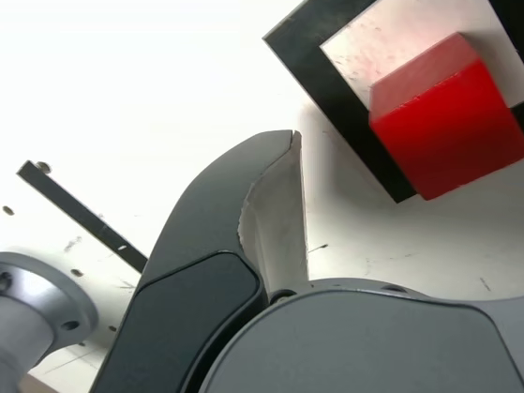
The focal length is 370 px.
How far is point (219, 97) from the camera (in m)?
0.180
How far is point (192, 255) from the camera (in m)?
0.075
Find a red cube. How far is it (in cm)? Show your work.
Position in the image: (441, 115)
Edge pixels: (390, 154), (497, 90)
Size in pixels = √((497 − 390)² + (154 − 90)²) = 125 px
True size ≈ 3.9 cm
Depth = focal length × true size ÷ size in pixels = 370 × 3.9 ÷ 125 = 11.5 cm
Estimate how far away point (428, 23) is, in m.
0.145
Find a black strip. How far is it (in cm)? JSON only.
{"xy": [54, 193], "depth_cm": 24.1}
